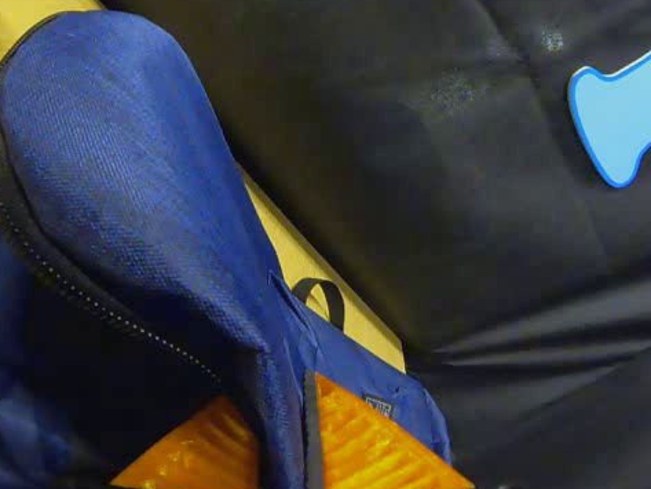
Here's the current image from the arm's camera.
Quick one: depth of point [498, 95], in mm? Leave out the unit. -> 378
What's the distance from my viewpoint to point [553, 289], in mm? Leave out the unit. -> 512
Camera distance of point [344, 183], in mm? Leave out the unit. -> 454
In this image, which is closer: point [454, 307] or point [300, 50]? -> point [300, 50]
